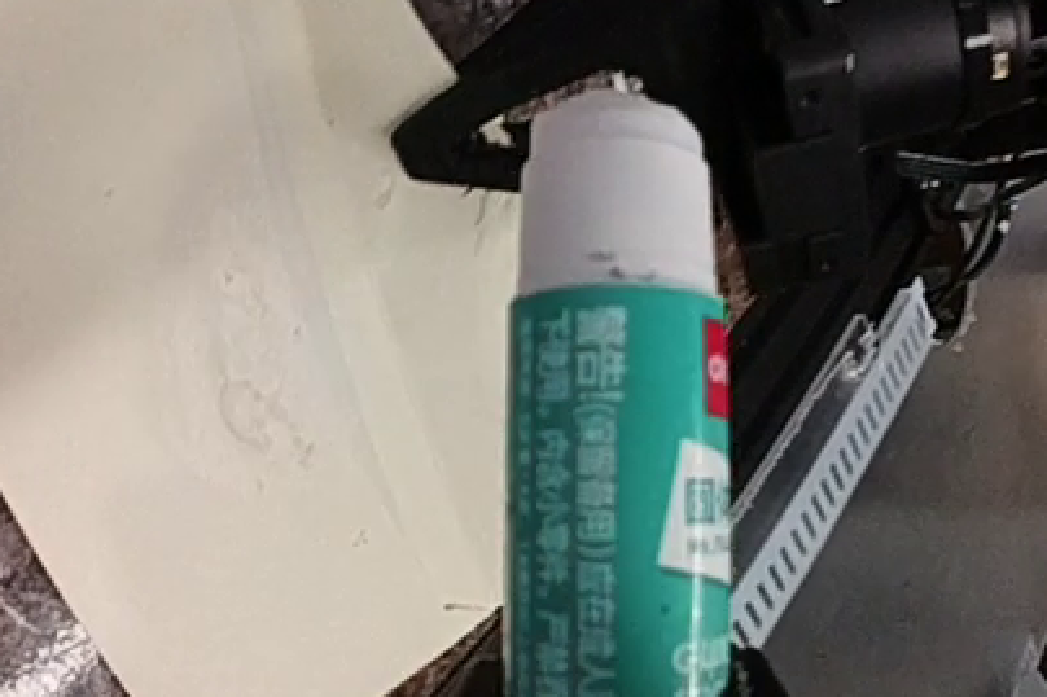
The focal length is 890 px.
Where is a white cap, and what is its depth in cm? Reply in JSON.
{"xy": [615, 182], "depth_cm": 8.9}
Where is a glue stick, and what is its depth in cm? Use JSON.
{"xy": [615, 605], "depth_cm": 7.5}
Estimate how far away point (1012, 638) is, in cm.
58.0
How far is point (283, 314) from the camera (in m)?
0.230
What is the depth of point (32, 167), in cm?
18.6
